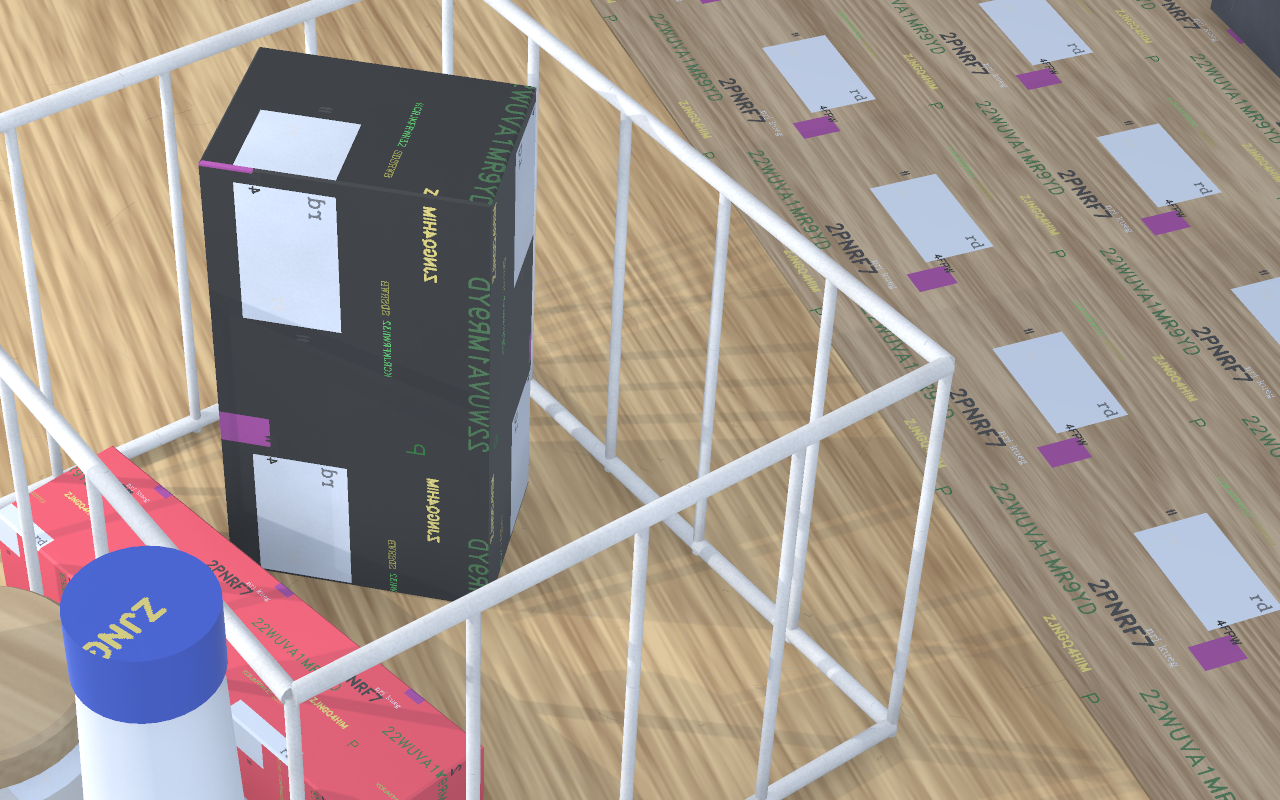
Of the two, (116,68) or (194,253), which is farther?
(116,68)

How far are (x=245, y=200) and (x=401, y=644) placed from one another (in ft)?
0.63

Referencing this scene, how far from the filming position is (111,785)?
521 mm

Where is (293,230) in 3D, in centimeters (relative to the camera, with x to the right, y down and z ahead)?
(-10.6, -5.2, 82.8)

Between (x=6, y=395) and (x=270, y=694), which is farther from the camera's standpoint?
(x=270, y=694)

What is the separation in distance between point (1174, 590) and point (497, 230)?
1.18 m

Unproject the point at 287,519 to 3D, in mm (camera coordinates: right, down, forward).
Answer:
(-119, 40, 913)

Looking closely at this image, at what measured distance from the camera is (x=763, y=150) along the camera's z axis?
227.3 centimetres

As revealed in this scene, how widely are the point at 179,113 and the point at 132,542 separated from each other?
0.29 metres

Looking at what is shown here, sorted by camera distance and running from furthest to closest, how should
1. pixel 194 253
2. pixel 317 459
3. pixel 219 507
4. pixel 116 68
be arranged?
pixel 116 68 > pixel 194 253 > pixel 219 507 > pixel 317 459

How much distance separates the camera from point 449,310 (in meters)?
0.84

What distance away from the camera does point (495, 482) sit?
896mm

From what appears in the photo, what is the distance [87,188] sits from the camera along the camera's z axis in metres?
1.09

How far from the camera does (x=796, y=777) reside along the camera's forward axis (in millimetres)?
865

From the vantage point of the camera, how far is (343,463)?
0.89 m

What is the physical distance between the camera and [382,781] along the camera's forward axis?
0.81 m

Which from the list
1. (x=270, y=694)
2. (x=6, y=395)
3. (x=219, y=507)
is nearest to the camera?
(x=6, y=395)

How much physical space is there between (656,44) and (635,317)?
1371 millimetres

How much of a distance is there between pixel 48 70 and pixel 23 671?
45.5 centimetres

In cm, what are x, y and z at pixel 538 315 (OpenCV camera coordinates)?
(-3.9, -3.2, 104.0)

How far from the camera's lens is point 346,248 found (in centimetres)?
82.9

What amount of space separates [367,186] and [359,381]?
79mm
